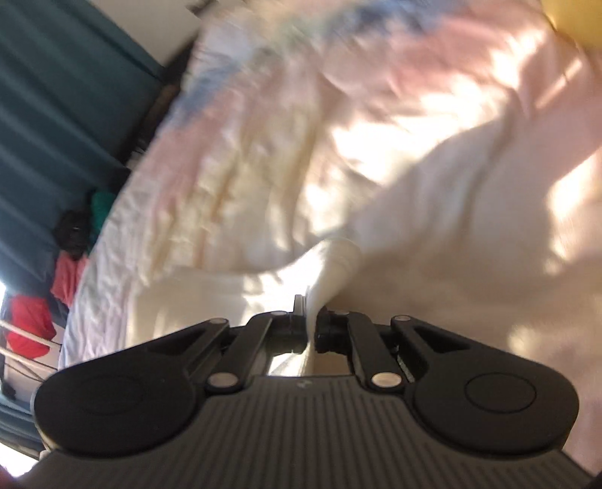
(1) Checking: how far is the surface at (495, 224) from my camera right now? Reply in plain English.
Solution: The surface at (495, 224) is at a depth of 5.5 in.
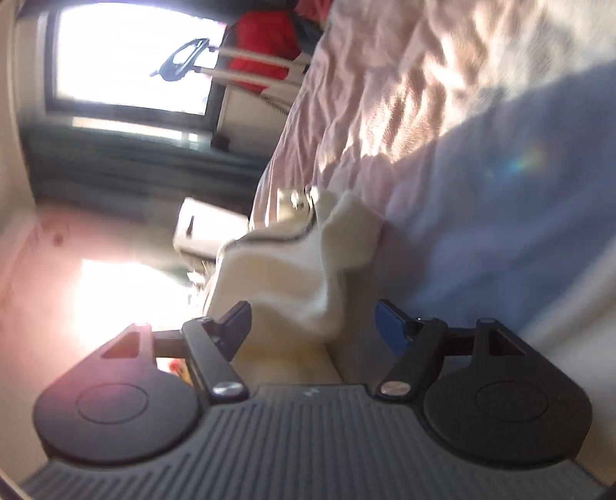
(2) Checking: how far is the surface at (211, 92) from my camera right now? Reply in plain English.
Solution: The surface at (211, 92) is at a depth of 57.1 in.
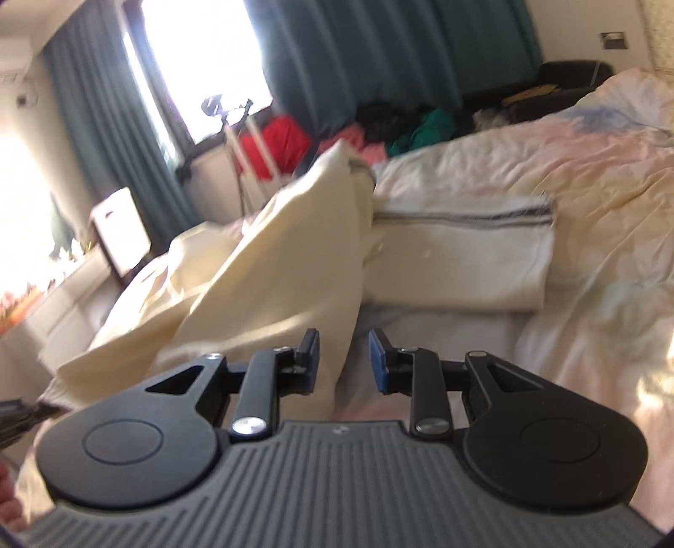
(3) Checking: how far is the surface at (490, 213) from my camera right now? Reply in plain English.
Solution: The surface at (490, 213) is at a depth of 15.3 in.
